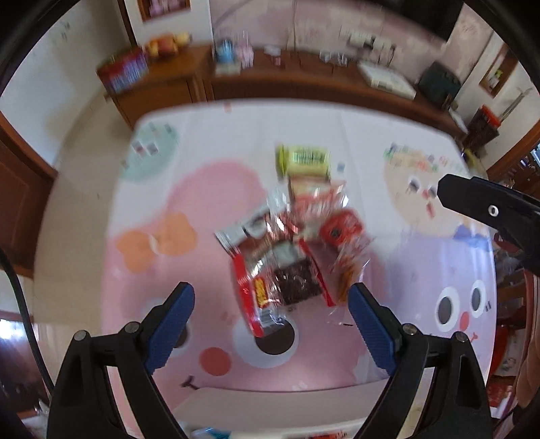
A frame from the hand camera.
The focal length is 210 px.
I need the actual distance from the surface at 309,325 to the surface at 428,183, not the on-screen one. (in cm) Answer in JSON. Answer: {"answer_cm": 29.0}
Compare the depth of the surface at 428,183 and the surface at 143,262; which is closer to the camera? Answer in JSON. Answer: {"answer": "surface at 143,262"}
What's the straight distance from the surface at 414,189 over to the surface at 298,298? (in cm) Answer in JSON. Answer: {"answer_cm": 24.1}
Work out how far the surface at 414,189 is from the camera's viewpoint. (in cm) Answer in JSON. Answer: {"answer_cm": 25.6}
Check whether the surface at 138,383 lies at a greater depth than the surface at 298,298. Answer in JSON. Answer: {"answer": false}
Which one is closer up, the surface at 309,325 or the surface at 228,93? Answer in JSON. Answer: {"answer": "surface at 309,325"}
